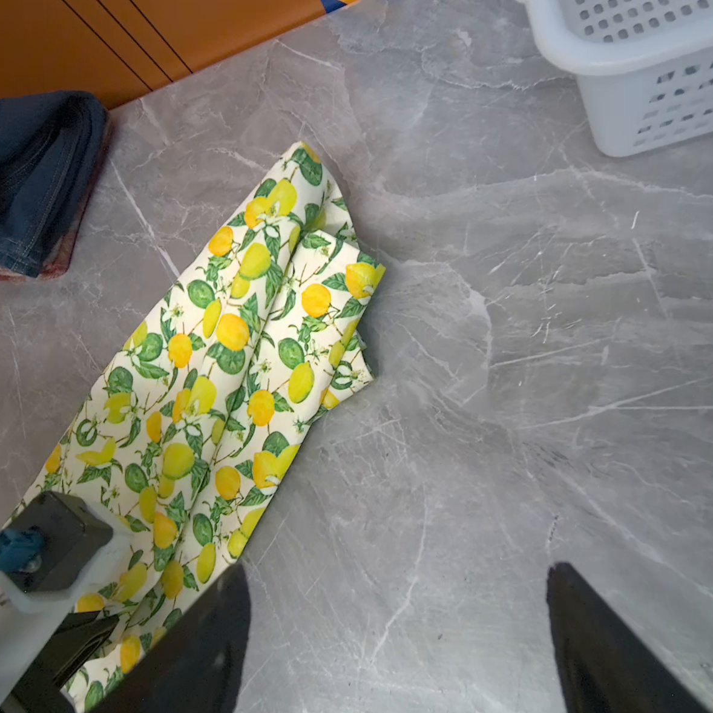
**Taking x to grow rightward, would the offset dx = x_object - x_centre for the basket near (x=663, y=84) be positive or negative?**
positive

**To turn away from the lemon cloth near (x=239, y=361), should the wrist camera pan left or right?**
right

